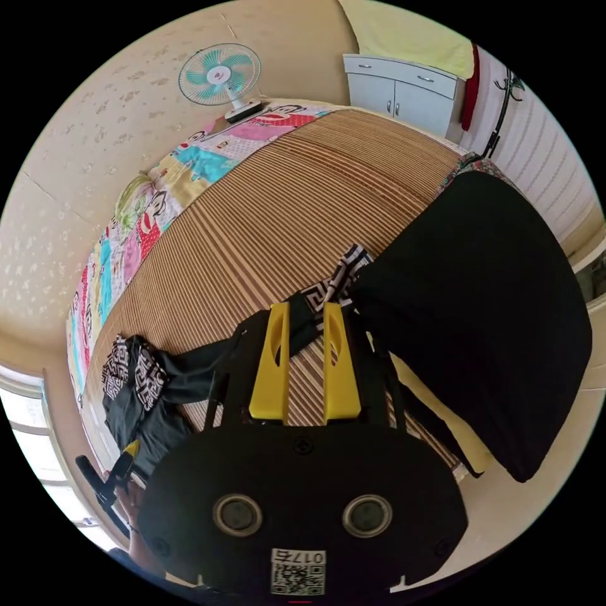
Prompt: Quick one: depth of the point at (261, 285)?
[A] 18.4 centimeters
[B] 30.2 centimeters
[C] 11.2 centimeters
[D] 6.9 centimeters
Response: B

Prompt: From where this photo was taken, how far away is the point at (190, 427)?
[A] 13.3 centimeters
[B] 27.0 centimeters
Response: B

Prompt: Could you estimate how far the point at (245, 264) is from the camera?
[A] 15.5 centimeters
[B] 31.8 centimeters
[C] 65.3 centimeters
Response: B

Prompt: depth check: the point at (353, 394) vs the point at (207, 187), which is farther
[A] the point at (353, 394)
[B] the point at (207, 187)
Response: B

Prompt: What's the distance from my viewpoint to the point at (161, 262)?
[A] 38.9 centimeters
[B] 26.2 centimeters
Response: A

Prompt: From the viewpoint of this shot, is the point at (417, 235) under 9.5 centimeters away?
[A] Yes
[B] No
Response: B

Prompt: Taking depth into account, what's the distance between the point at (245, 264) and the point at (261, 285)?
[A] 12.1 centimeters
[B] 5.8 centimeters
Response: B

